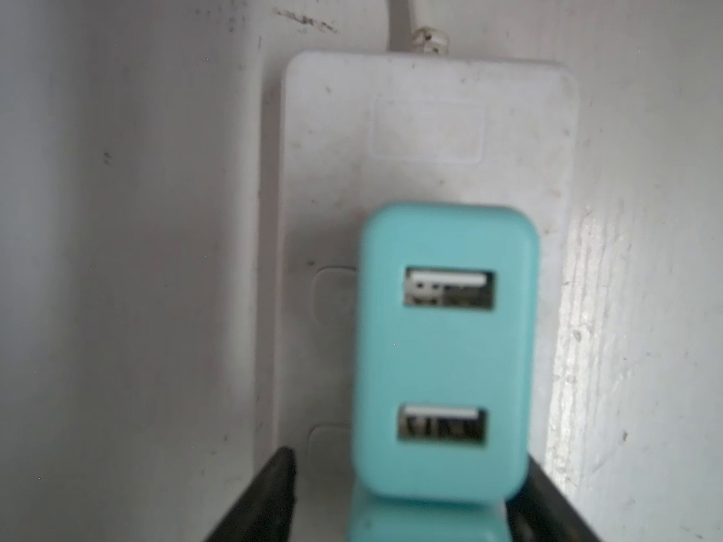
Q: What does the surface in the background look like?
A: It is a pale, whitish surface with small dark specks and scuff marks.
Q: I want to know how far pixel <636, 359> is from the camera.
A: 11.6 cm
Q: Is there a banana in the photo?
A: No, there is no banana in the photo.
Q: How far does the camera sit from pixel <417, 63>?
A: 8.9 cm
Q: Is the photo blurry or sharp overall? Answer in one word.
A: Blurry
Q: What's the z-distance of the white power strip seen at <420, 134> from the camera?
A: 9.0 cm
